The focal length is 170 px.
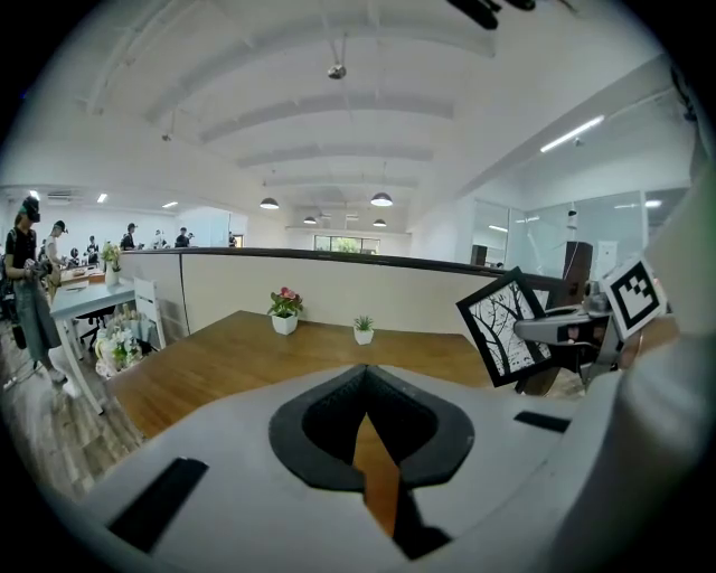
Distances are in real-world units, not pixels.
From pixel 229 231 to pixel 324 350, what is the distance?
5.369 m

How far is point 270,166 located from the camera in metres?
3.458

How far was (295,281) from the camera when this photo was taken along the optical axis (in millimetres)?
642

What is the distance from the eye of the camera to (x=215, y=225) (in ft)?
11.856

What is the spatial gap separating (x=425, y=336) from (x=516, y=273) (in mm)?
461

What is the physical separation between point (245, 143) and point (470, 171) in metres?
4.278

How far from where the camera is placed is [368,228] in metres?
5.170

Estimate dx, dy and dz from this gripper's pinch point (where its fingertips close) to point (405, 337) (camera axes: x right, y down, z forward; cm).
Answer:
(15.5, 14.7, 48.0)

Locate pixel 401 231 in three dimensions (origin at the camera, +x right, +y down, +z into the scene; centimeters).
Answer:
(126.0, -163.3, 509.6)

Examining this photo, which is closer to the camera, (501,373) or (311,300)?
(501,373)

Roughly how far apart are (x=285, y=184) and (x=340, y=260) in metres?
5.076

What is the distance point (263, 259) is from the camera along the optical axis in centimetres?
63.7

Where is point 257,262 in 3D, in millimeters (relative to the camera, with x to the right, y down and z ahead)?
(-433, -86, 642)

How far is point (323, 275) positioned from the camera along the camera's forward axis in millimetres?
629

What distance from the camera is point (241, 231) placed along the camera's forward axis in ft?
13.743

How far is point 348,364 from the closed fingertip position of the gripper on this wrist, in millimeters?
357

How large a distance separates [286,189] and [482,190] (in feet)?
16.673

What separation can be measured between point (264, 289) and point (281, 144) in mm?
3881

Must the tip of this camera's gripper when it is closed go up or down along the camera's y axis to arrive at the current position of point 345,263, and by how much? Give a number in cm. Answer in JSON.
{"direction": "up", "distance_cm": 12.5}

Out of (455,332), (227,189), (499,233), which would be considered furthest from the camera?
(227,189)

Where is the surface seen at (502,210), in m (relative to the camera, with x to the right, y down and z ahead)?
(2.820, -1.434, 2.614)

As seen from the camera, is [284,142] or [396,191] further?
[396,191]

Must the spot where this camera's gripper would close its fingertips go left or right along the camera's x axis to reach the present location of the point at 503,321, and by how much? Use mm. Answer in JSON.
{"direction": "right", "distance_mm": 208}

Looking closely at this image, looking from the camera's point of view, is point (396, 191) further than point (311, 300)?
Yes

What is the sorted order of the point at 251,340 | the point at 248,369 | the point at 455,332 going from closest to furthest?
the point at 248,369 → the point at 251,340 → the point at 455,332

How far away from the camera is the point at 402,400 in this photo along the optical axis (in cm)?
6.7

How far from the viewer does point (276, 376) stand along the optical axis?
343 millimetres
